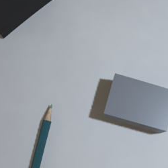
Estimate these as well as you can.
<question>At what distance from the camera does the spot at 105,124 appear (centimeters)? No need to be exact. Tell me briefly.</question>
<answer>The spot at 105,124 sits about 23cm away.</answer>
<question>Depth of the block located at 139,103 from the viewer (centimeters)? No need to be exact. Tell me briefly.</question>
<answer>It's roughly 21cm from the lens.</answer>
<question>Distance from the spot at 72,6 to the spot at 146,91 (centimeters)? No need to be exact. Tell me briefly.</question>
<answer>Close to 11cm.</answer>
<question>How far off is the spot at 72,6 from whoever took this picture (centimeters)? No need to be exact. Tell me briefly.</question>
<answer>I'd estimate 26cm.</answer>
<question>Please report the distance between the lens and the spot at 151,154. [centimeters] No need to be exact. Tell me briefly.</question>
<answer>Maybe 22cm.</answer>
<question>From where the camera stands, is the spot at 14,32 or the spot at 146,91 closer? Tell me briefly.</question>
<answer>It looks like the spot at 146,91 is nearer.</answer>
<question>Find the real distance, not the image one, between the spot at 14,32 and the block located at 139,103. [centimeters] No need to be exact. Tell me briefly.</question>
<answer>Around 14cm, point to point.</answer>
